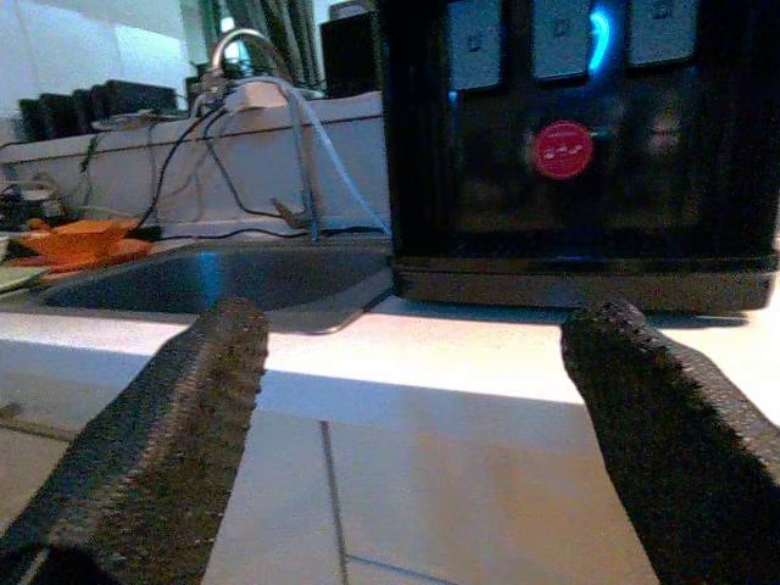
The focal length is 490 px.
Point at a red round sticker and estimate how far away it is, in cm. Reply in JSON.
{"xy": [564, 148], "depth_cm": 40.6}
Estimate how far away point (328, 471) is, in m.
0.363
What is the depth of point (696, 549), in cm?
6.7
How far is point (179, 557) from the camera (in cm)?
6.2
